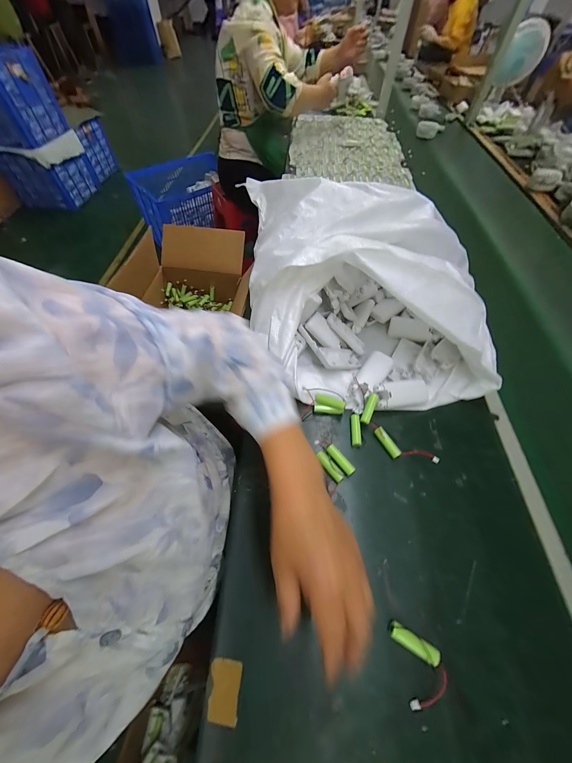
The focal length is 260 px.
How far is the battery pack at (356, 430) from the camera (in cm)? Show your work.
Edges: (355, 413), (356, 447)
True span ≈ 5.5 cm
Apparent span = √((356 − 355)² + (447 − 413)²) = 34 px
Distance from the camera = focal length × true span ÷ apparent span = 260 × 5.5 ÷ 34 = 42.1 cm
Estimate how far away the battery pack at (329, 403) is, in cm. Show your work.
Edges: (313, 403), (345, 406)
True span ≈ 5.4 cm
Apparent span = √((345 − 313)² + (406 − 403)²) = 32 px
Distance from the camera = focal length × true span ÷ apparent span = 260 × 5.4 ÷ 32 = 43.9 cm
